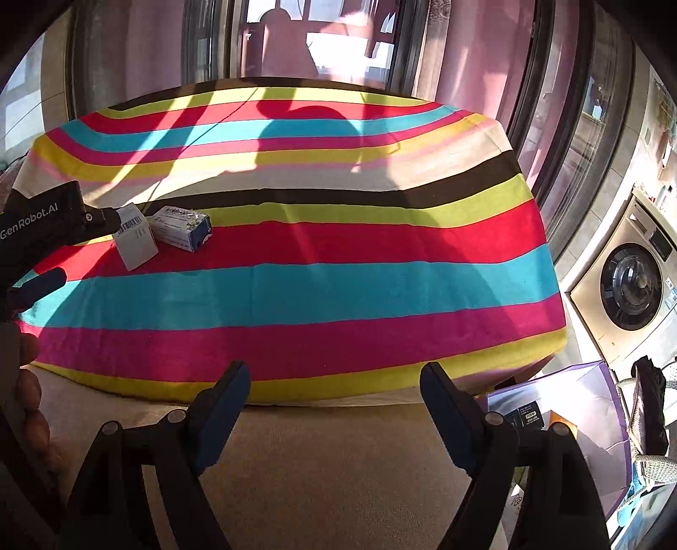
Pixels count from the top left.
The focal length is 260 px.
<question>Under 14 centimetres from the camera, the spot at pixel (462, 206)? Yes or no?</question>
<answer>No</answer>
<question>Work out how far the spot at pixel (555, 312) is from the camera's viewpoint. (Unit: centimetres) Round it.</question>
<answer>23 centimetres</answer>
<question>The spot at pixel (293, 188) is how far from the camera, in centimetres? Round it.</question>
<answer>33 centimetres</answer>
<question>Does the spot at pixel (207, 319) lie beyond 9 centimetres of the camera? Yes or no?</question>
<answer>Yes</answer>
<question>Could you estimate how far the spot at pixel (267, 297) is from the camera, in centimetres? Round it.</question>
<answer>20 centimetres</answer>
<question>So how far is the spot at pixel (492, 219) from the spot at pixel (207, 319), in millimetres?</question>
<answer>351 millimetres</answer>
